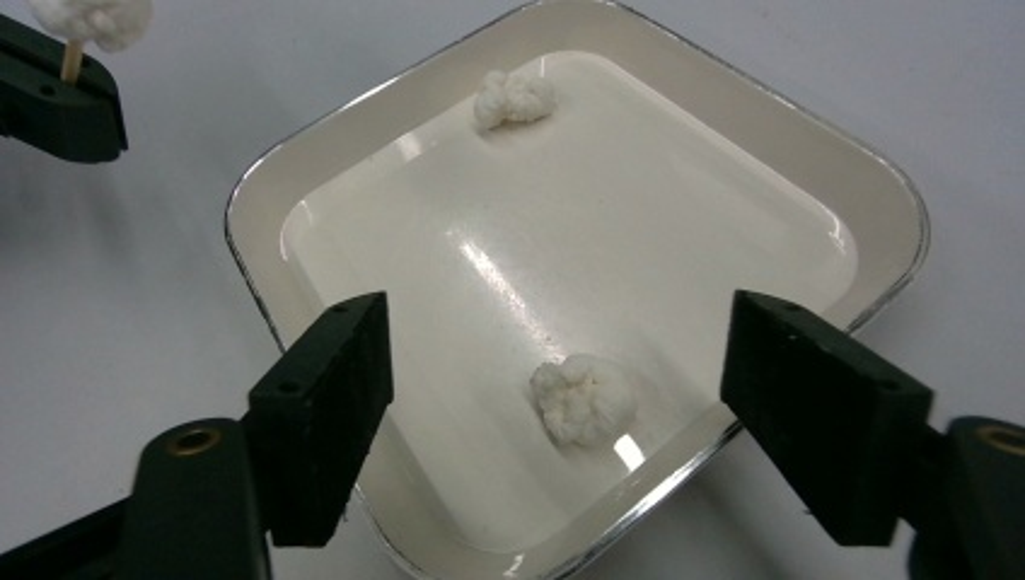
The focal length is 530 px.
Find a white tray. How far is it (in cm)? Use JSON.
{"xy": [559, 235], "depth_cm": 15.3}
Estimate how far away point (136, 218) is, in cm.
18.6
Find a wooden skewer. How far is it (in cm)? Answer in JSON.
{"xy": [73, 49], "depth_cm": 12.4}
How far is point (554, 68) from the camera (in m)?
0.192
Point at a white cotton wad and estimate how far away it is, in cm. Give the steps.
Location: (581, 387)
Opposite edges: (541, 413), (629, 386)
Span in pixels = √((629 − 541)² + (413 − 386)²) = 92 px
Actual span ≈ 2.2 cm
Depth = focal length × actual span ÷ span in pixels = 530 × 2.2 ÷ 92 = 12.7 cm
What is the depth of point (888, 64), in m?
0.171
